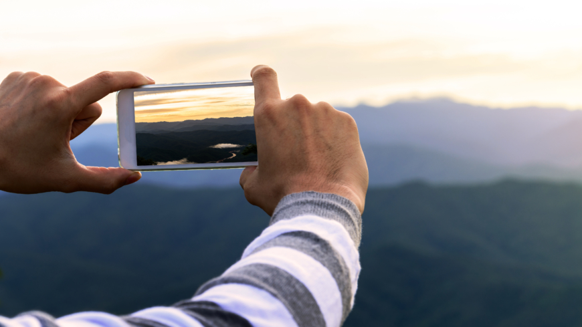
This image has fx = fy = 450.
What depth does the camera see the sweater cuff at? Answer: 36.6 cm
